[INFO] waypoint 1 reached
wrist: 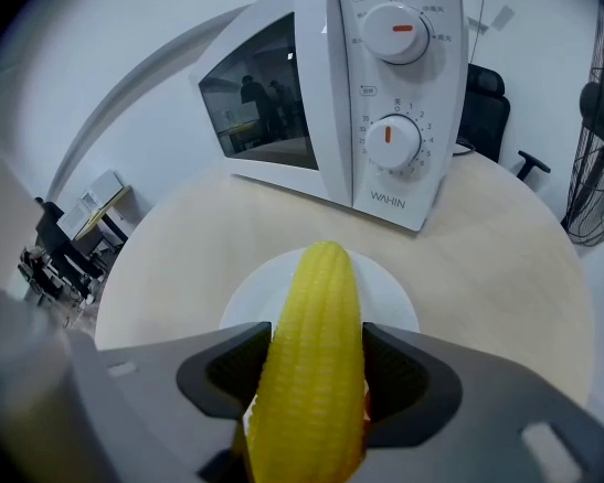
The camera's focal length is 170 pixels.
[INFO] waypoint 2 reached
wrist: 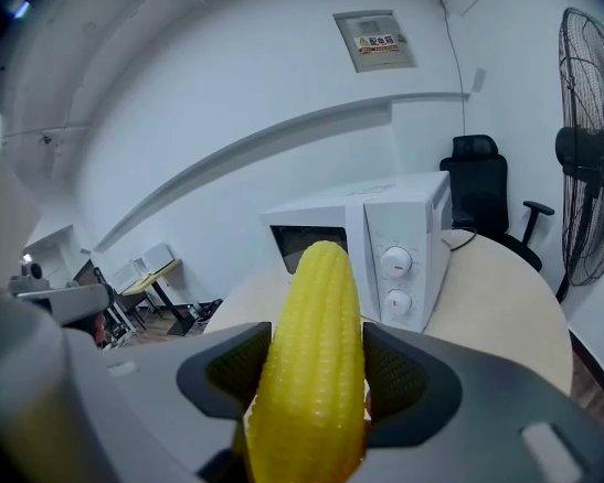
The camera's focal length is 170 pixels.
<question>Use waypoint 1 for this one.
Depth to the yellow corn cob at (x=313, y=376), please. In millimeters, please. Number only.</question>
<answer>59</answer>
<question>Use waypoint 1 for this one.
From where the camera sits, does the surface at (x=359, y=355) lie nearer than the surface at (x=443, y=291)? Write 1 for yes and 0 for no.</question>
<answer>1</answer>
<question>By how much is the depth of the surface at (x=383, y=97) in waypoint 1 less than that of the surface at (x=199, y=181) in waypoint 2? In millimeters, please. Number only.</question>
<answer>1304</answer>
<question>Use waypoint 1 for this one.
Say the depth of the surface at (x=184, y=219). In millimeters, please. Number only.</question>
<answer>301</answer>
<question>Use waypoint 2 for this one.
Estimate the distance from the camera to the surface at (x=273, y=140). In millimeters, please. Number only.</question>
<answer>1169</answer>
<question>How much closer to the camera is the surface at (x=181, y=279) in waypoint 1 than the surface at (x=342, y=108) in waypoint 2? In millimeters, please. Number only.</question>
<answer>747</answer>
